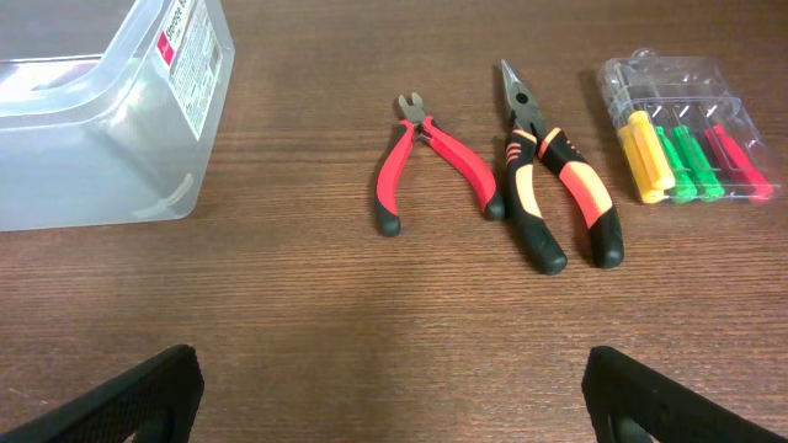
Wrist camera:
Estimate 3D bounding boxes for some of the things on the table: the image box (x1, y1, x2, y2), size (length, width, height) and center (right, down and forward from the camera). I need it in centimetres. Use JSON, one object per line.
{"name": "black and orange pliers", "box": [501, 60, 624, 274], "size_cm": [14.4, 5.3, 1.7], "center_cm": [8.5, -3.6, 23.9]}

